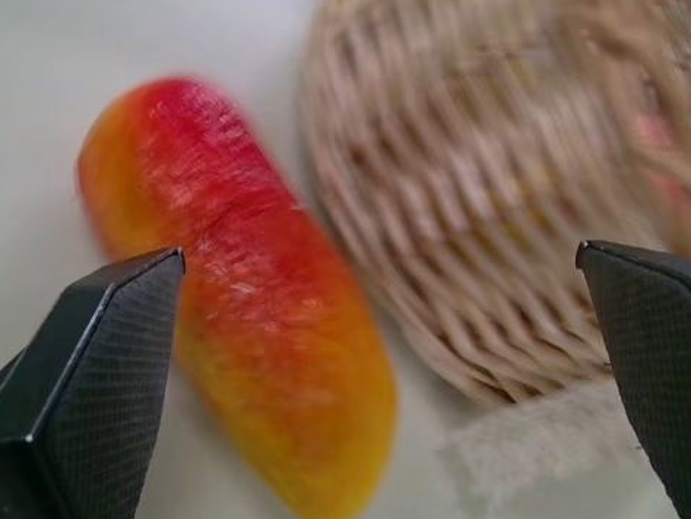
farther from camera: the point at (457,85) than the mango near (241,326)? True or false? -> True
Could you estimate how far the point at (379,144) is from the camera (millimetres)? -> 167 mm from the camera.
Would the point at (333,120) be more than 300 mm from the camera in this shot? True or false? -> False
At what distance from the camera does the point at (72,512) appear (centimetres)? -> Close to 6.1 cm.
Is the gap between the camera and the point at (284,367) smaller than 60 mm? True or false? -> False
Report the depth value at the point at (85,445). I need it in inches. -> Around 2.5 in.
